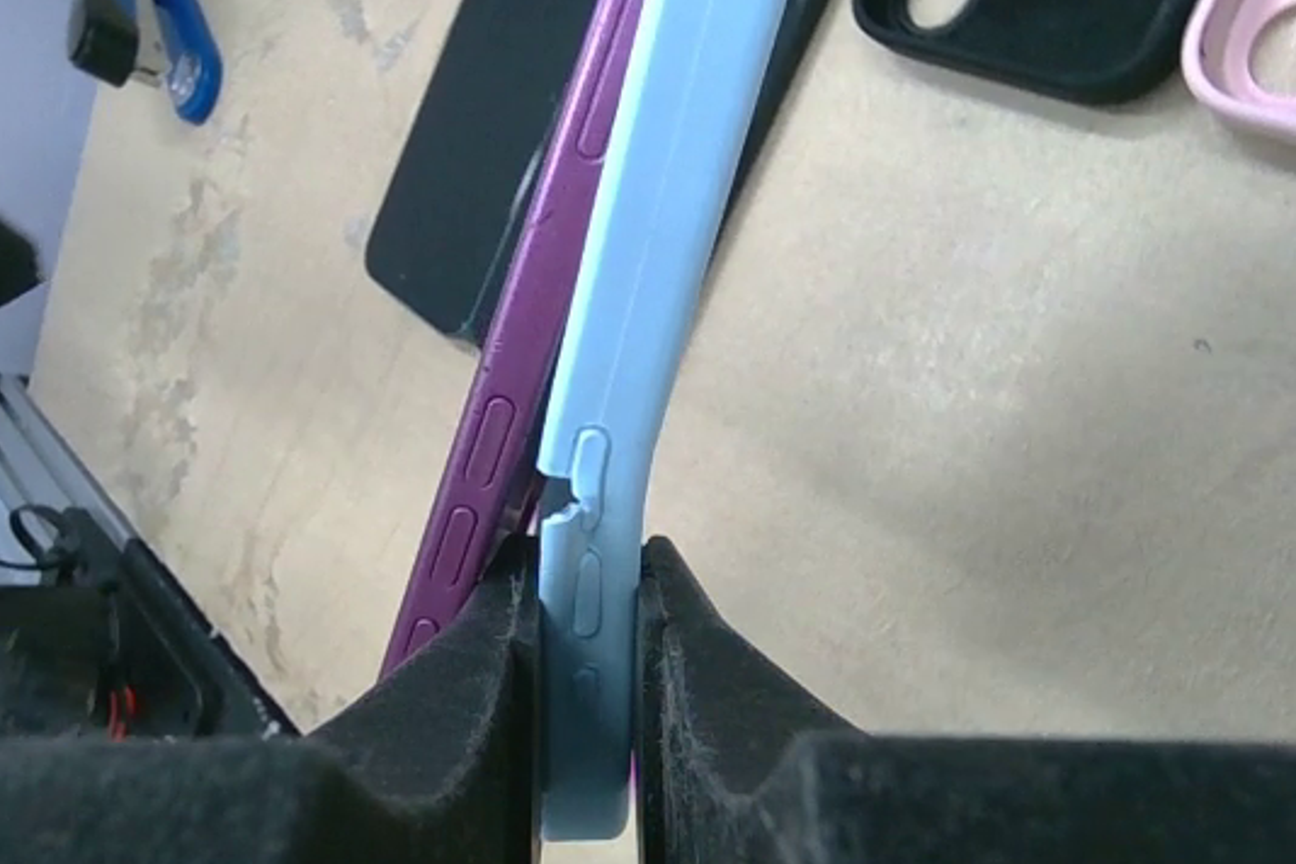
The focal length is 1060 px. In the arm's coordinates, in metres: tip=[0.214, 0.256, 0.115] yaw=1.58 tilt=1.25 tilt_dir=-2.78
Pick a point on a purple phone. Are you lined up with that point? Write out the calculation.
Purple phone: pixel (486, 486)
Where the gripper would land if lowered straight down: (949, 591)
Gap right in the image ≈ 0.017 m, after correcting for the viewing angle (in raw pixels, the point is left of the landing spot)
Gap up in the image ≈ 0.004 m
Image right, in the arm's axes = (cos(yaw), sin(yaw)) = (cos(1.58), sin(1.58)) = (-0.009, 1.000)
Image up, in the arm's axes = (-sin(yaw), cos(yaw)) = (-1.000, -0.009)
Move = gap right * image right + gap up * image up = 0.017 * (-0.009, 1.000) + 0.004 * (-1.000, -0.009) = (-0.004, 0.017) m
Target = tip + move = (0.214, 0.256) + (-0.004, 0.017) = (0.210, 0.273) m
Distance to move = sqrt((-0.004)^2 + 0.017^2) = 0.017 m
Lined up (within 0.02 m)? 0.017 < 0.02, so yes
